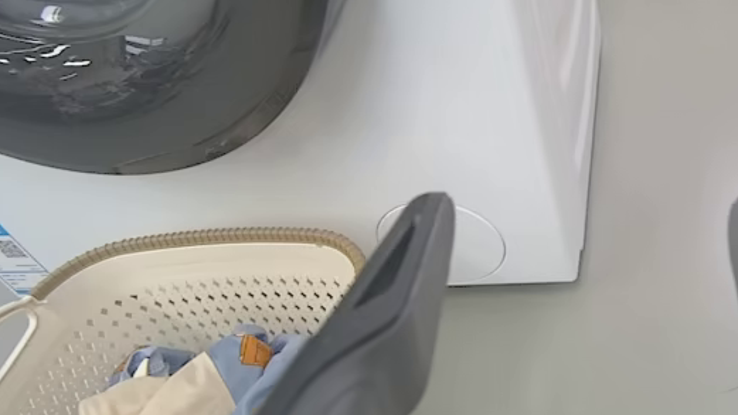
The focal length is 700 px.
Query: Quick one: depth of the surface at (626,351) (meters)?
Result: 0.555 meters.
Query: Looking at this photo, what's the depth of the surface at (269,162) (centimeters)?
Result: 58.0 centimeters.
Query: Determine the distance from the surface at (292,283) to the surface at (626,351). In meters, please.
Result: 0.272 meters.
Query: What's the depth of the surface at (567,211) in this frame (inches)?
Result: 21.8 inches.
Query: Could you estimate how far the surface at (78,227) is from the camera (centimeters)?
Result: 70.7 centimeters.
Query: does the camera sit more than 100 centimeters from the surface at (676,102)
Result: No.
